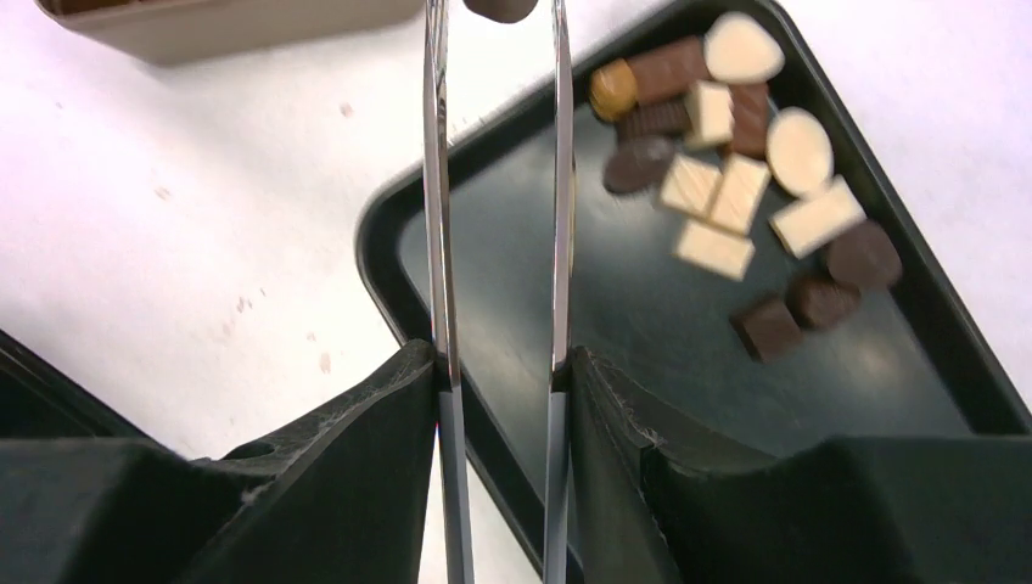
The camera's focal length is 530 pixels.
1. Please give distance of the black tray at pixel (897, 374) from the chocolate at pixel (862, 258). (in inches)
Approximately 2.7 in.
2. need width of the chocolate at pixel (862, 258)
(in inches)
Approximately 1.2 in.
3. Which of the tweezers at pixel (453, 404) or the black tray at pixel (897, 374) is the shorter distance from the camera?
The tweezers.
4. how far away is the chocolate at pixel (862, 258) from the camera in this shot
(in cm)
Approximately 24.6 cm.
